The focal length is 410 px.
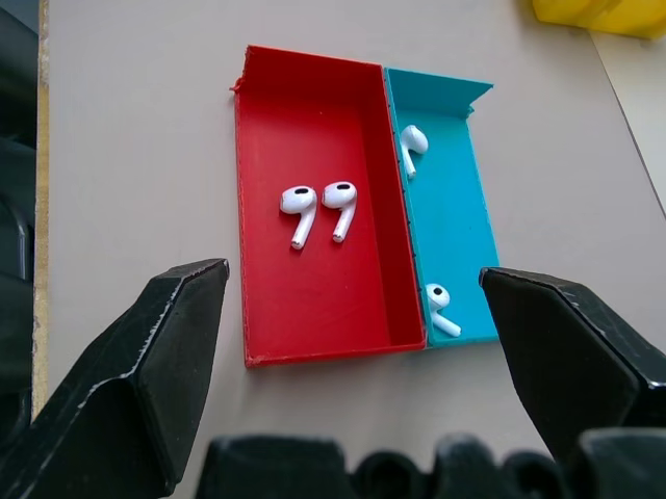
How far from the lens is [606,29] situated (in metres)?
0.346

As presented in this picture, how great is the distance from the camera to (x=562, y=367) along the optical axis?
0.073 m

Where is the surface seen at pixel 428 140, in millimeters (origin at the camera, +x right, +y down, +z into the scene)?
(61, -66, 251)

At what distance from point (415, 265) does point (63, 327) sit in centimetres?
15.1

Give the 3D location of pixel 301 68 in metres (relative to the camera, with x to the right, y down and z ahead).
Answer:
(-0.014, -0.093, 0.211)

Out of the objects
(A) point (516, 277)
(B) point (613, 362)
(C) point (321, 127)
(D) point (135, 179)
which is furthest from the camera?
(C) point (321, 127)

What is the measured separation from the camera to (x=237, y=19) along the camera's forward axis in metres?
0.241

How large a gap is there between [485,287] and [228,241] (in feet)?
0.423

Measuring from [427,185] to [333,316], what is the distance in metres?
0.099

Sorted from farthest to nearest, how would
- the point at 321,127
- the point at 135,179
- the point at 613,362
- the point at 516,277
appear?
the point at 321,127 → the point at 135,179 → the point at 516,277 → the point at 613,362

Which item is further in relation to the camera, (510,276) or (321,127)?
(321,127)

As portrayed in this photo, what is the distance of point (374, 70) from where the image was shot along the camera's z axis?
8.64 inches

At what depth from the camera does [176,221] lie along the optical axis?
19.1cm

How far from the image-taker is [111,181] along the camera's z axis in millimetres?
188

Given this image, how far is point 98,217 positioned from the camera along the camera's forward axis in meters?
0.181

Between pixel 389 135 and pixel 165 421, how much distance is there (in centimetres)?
17.8

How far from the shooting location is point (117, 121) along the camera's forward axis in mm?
199

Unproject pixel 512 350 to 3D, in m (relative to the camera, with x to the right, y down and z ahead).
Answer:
(0.041, 0.023, 0.092)

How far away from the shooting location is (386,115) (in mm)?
214

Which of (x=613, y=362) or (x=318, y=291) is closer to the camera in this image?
(x=613, y=362)

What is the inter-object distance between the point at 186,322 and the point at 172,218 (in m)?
0.130

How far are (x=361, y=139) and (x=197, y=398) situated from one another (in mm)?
187

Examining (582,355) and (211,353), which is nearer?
(582,355)
